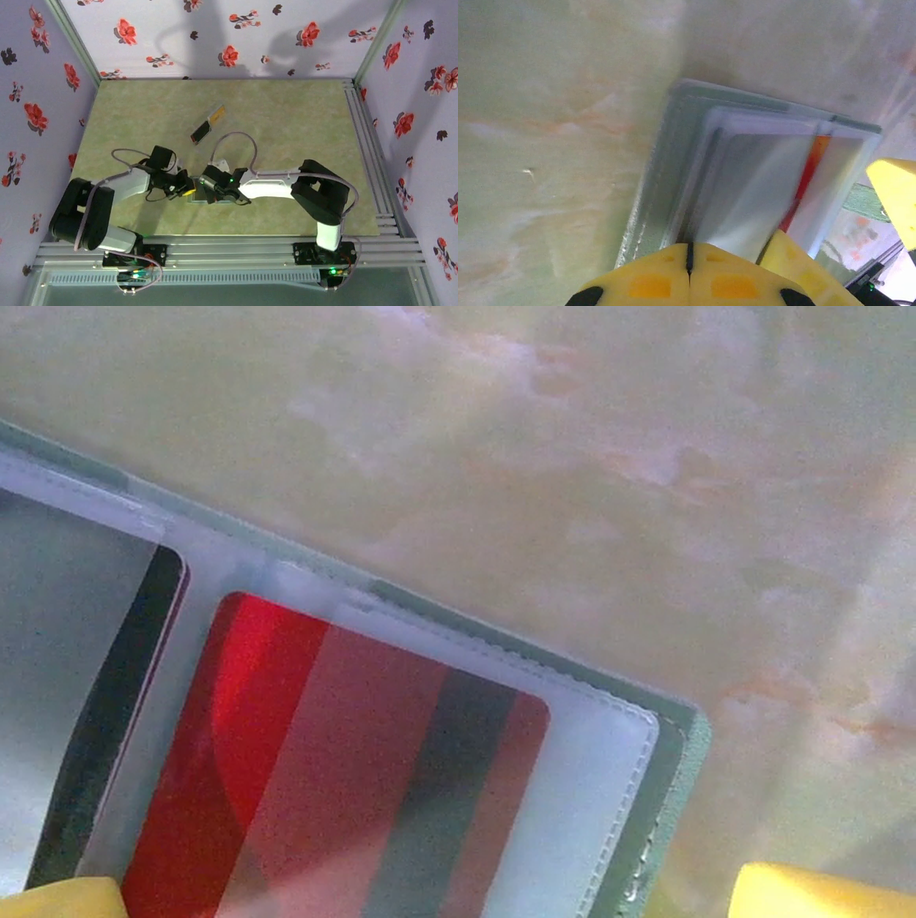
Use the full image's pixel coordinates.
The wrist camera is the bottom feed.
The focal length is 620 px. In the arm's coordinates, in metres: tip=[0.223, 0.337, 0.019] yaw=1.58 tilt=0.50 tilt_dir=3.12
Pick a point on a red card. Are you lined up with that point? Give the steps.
Red card: pixel (303, 833)
Spot straight below the gripper: (428, 896)
Offset right in the image ≈ -0.019 m
Offset up in the image ≈ 0.010 m
Image right, in the arm's axes = (cos(yaw), sin(yaw)) = (cos(1.58), sin(1.58)) = (-0.009, 1.000)
Image up, in the arm's axes = (-sin(yaw), cos(yaw)) = (-1.000, -0.009)
Move = offset right × image right + offset up × image up = -0.019 × (-0.009, 1.000) + 0.010 × (-1.000, -0.009) = (-0.010, -0.019) m
New position = tip + move = (0.223, 0.337) + (-0.010, -0.019) = (0.213, 0.318) m
Length of the move = √((-0.010)² + (-0.019)²) = 0.021 m
Lined up (within 0.02 m)? 0.021 ≥ 0.02, so no
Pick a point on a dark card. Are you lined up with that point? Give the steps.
Dark card: pixel (19, 707)
Spot straight below the gripper: (428, 896)
Offset right in the image ≈ -0.062 m
Offset up in the image ≈ 0.031 m
Image right, in the arm's axes = (cos(yaw), sin(yaw)) = (cos(1.58), sin(1.58)) = (-0.009, 1.000)
Image up, in the arm's axes = (-sin(yaw), cos(yaw)) = (-1.000, -0.009)
Move = offset right × image right + offset up × image up = -0.062 × (-0.009, 1.000) + 0.031 × (-1.000, -0.009) = (-0.030, -0.062) m
New position = tip + move = (0.223, 0.337) + (-0.030, -0.062) = (0.193, 0.275) m
Length of the move = √((-0.030)² + (-0.062)²) = 0.069 m
Lined up (within 0.02 m)? 0.069 ≥ 0.02, so no
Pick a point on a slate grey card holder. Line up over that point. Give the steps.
Slate grey card holder: pixel (668, 803)
Spot straight below the gripper: (428, 896)
Offset right in the image ≈ 0.041 m
Offset up in the image ≈ 0.013 m
Image right, in the arm's axes = (cos(yaw), sin(yaw)) = (cos(1.58), sin(1.58)) = (-0.009, 1.000)
Image up, in the arm's axes = (-sin(yaw), cos(yaw)) = (-1.000, -0.009)
Move = offset right × image right + offset up × image up = 0.041 × (-0.009, 1.000) + 0.013 × (-1.000, -0.009) = (-0.013, 0.041) m
New position = tip + move = (0.223, 0.337) + (-0.013, 0.041) = (0.210, 0.378) m
Length of the move = √((-0.013)² + 0.041²) = 0.043 m
Lined up to begin with (within 0.02 m)? 0.043 ≥ 0.02, so no
